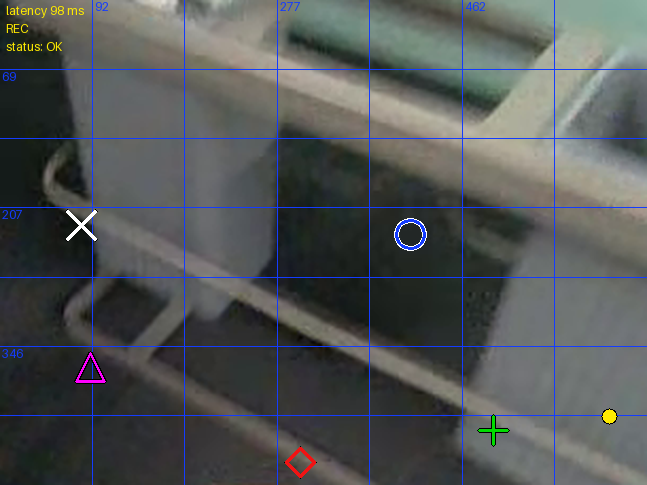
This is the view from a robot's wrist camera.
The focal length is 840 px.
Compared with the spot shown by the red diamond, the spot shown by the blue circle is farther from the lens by 9.9 centimeters.
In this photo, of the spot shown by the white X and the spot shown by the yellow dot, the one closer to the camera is the spot shown by the yellow dot.
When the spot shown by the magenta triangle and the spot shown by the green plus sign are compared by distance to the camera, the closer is the spot shown by the green plus sign.
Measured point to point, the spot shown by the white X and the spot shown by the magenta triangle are 8.3 centimeters apart.
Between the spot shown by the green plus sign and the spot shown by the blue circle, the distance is 16.2 centimeters.
